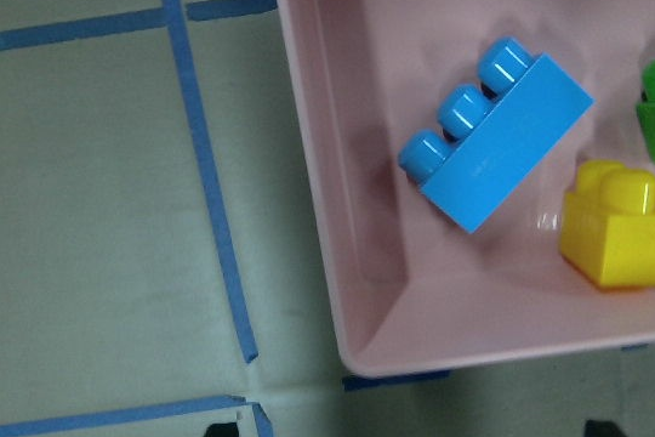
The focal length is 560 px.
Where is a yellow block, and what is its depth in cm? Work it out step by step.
Location: (614, 237)
Opposite edges: (608, 287), (622, 164)
Apparent size = sqrt((622 - 608)**2 + (287 - 164)**2) = 124 px
Real size ~ 6.4 cm
Depth = focal length * real size / apparent size = 560 * 6.4 / 124 = 28.9 cm
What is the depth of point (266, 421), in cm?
37.1
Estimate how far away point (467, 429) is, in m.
0.376
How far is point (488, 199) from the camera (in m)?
0.304
